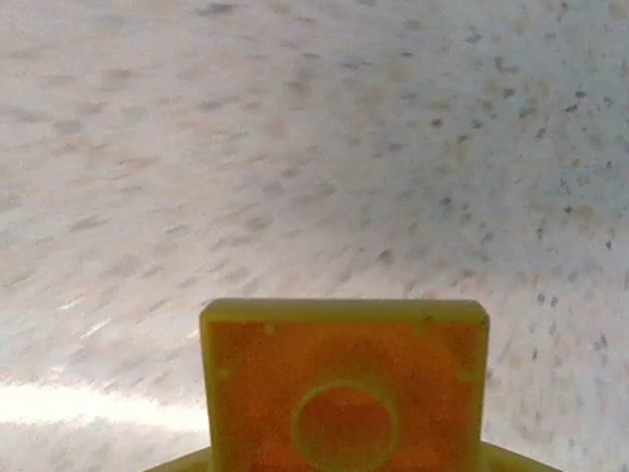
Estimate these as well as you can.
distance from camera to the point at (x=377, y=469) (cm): 7.1
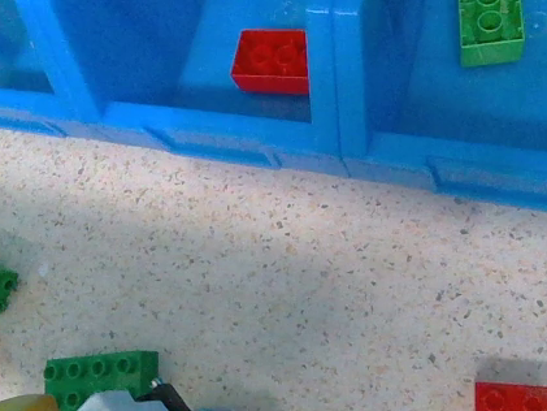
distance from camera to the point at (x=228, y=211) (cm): 31.2
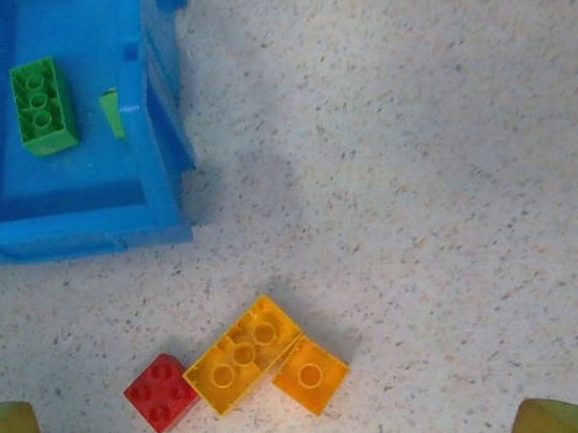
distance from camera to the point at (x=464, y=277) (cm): 29.0
